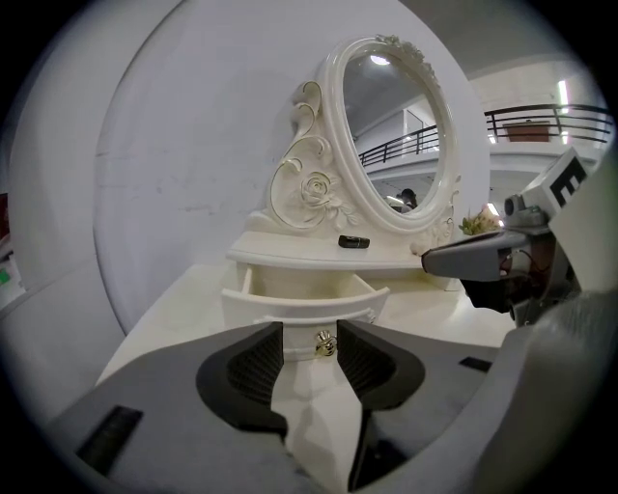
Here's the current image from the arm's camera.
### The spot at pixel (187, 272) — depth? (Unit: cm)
around 24.4 centimeters

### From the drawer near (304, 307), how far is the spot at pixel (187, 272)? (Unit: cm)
around 28.4 centimeters

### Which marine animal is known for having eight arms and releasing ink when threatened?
The octopus.

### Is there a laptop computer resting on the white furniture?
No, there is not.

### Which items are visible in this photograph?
The photograph shows a white dressing table with an oval mirror and a drawer, a small black object, a plant, a railing and robotic grippers.

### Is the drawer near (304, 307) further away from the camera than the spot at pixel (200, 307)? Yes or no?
no

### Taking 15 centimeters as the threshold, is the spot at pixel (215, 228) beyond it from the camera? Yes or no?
yes

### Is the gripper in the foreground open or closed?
The gripper in the foreground is open.

